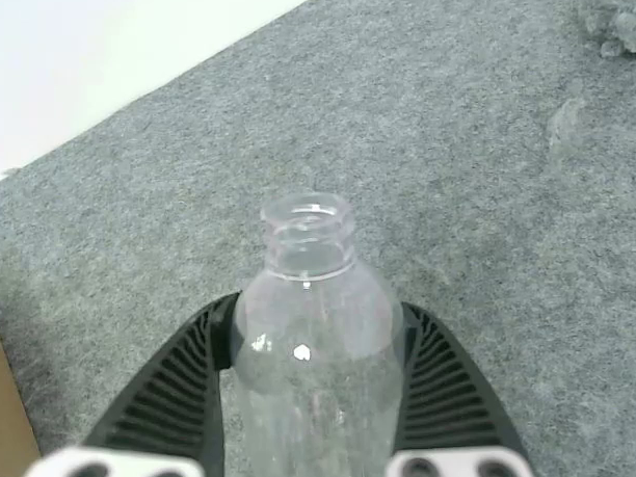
> how far away is the spot at (30, 57) from the camera in this shot
Use inches. Round it. Number only.
16
> Estimate the distance that separates the spot at (30, 57) and the spot at (383, 195). Use inches. Round it. Number only.
13
> Please give distance of the spot at (530, 365) from the spot at (587, 390). Use inches. Round it. Number only.
1
> How do the spot at (89, 320) and the spot at (530, 365) compare, which is closer to the camera?
spot at (530, 365)
> whats closer to the camera the spot at (587, 390) or the spot at (383, 195)
spot at (587, 390)
> In this photo, does the spot at (6, 442) lie less than 20 inches from the point the shot was taken from? Write 1 for yes and 0 for no.
1
> Check whether the distance from the camera to the spot at (414, 175) exceeds 4.8 inches. Write 1 for yes and 0 for no.
1
> How far is the spot at (6, 442) from the spot at (89, 320)? Use inches. Round it. Number only.
3
